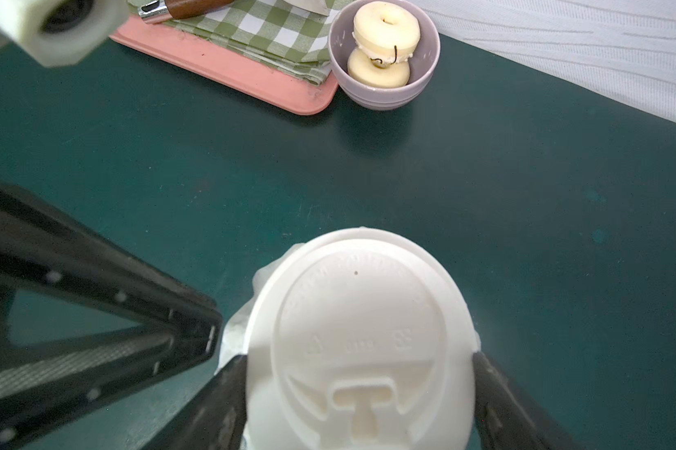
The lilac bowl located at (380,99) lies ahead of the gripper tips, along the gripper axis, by 9.9 in.
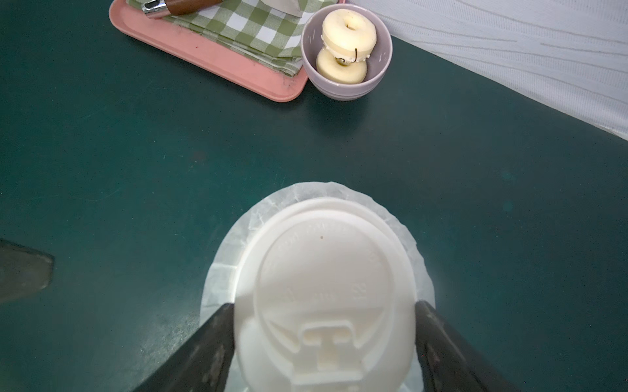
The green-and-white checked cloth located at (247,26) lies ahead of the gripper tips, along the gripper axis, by 14.1 in.
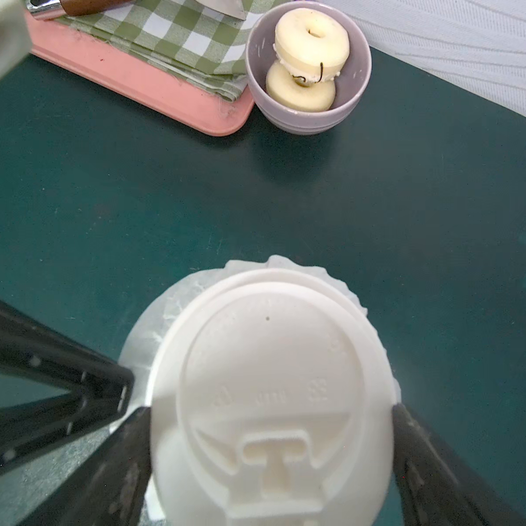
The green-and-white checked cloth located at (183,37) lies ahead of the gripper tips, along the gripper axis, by 13.9 in.
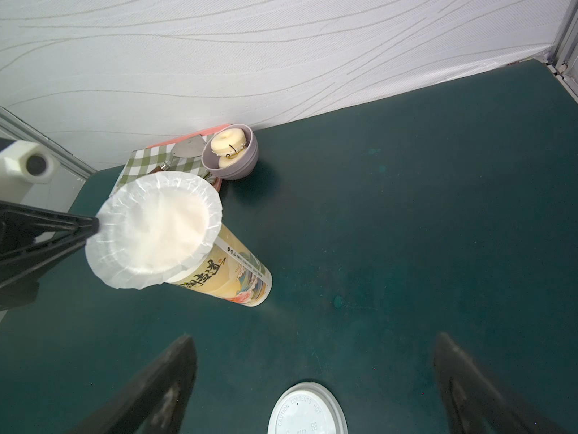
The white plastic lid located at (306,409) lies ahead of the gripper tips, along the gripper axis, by 3.7 in.
